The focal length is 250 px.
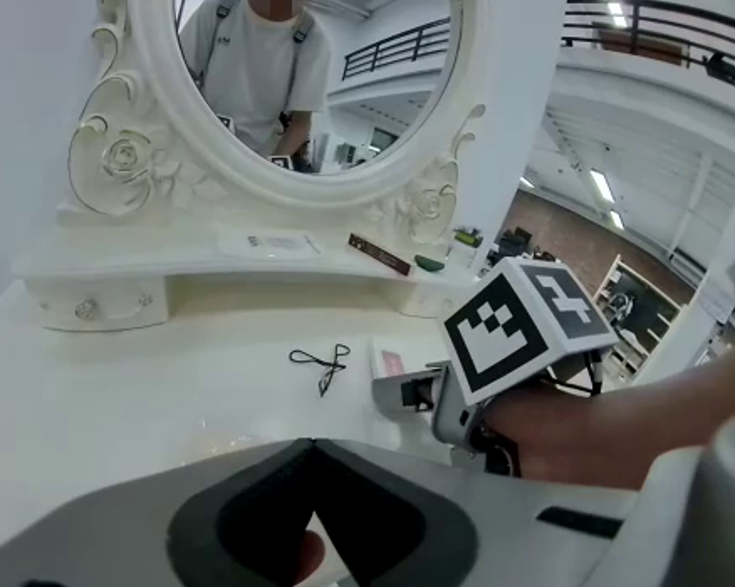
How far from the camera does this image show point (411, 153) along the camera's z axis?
16.71 inches

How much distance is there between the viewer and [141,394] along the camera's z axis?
163 millimetres

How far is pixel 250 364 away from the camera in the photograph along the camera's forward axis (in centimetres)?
25.0

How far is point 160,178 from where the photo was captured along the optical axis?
246mm

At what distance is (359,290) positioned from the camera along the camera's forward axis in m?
0.504

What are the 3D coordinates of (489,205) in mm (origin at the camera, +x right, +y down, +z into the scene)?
(321, -229, 646)

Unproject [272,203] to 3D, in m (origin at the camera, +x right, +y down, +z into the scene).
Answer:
(-0.135, -0.136, 0.348)

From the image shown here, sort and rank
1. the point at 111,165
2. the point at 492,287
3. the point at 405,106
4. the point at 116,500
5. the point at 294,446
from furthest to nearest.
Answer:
the point at 405,106 > the point at 111,165 > the point at 492,287 > the point at 294,446 > the point at 116,500

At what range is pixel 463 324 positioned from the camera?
0.158 m

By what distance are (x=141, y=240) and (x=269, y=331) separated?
0.662 ft

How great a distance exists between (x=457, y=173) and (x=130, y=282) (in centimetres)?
57.1

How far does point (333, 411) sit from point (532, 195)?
583.0 cm

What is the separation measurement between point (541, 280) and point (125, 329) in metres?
0.386

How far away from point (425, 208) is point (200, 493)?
517 mm

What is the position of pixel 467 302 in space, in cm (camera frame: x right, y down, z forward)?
(6.3, 0.5, 16.0)

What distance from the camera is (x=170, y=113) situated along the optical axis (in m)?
0.211

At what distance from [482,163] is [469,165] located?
57mm

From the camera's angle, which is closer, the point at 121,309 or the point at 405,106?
the point at 121,309

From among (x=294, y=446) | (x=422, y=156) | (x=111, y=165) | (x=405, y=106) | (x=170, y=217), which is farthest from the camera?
(x=405, y=106)

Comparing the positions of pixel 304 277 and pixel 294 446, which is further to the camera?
pixel 304 277

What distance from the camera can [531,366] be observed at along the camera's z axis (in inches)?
4.64

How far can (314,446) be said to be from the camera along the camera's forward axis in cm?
9.1

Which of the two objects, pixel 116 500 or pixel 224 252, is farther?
pixel 224 252
